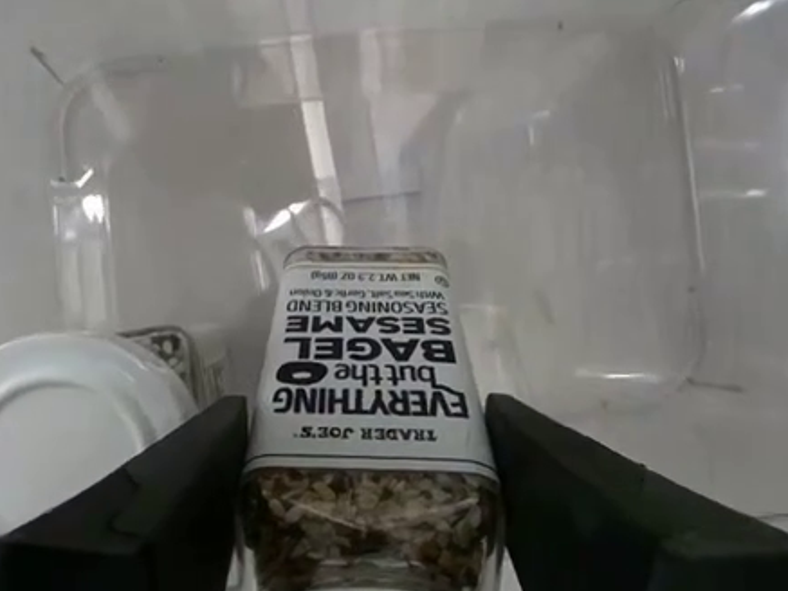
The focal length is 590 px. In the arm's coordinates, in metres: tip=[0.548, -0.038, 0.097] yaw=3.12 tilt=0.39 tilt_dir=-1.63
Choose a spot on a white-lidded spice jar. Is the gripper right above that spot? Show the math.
White-lidded spice jar: pixel (366, 355)
Where the gripper would land: (369, 425)
Offset right in the image ~ -0.001 m
Offset up in the image ~ 0.013 m
Image right, in the arm's axes = (cos(yaw), sin(yaw)) = (cos(3.12), sin(3.12)) = (-1.000, 0.022)
Image up, in the arm's axes = (-sin(yaw), cos(yaw)) = (-0.022, -1.000)
Move = offset right * image right + offset up * image up = -0.001 * (-1.000, 0.022) + 0.013 * (-0.022, -1.000) = (0.001, -0.013) m
Target = tip + move = (0.548, -0.038) + (0.001, -0.013) = (0.549, -0.051) m
Length of the move = sqrt(0.001**2 + (-0.013)**2) = 0.013 m
Lined up (within 0.02 m)? 0.013 < 0.02, so yes
